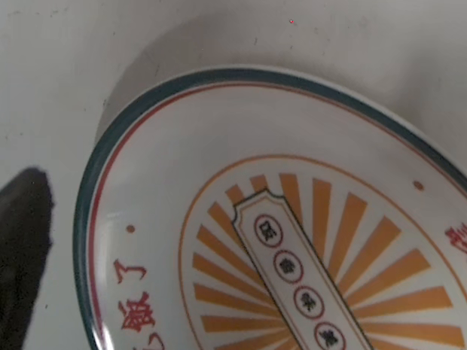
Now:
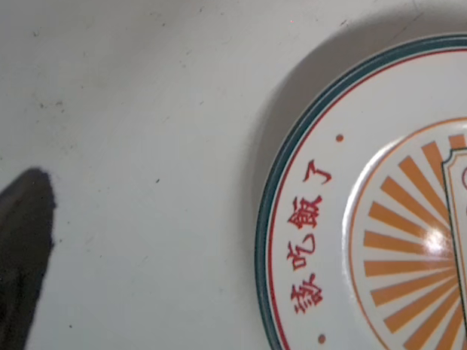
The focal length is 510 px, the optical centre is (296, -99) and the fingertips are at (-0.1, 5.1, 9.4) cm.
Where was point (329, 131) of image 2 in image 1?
[117, 226]
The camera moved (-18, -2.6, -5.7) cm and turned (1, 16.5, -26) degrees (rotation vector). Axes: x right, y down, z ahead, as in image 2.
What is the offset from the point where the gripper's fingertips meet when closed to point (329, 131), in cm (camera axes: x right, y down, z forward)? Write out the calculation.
Match in image 1: (117, 226)
Lens distortion: small
With the camera's turn undone = (117, 226) rotated by (-1, -16.5, 26) degrees = (-239, 135)
Disparity in x = -239 - 329 = -568 px
Pixels from centre = -239 - 296 = -535 px
Depth = (focal length * move right - pixels from centre * move ahead) / disparity = (510 * (-18) - (-535) * (-5.7)) / (-568) = (-9180 - 3049.5) / (-568) = -12229.5 / (-568) = 21.5 cm
Right of the camera ≈ 1.4 cm
Down from the camera ≈ 9.1 cm
From the fingertips = (right, down, depth) - fingertips = (1.4, 9.1, 21.5) - (-0.1, 5.1, 9.4) = (1.5, 4.0, 12.1) cm
Between the fingers? no
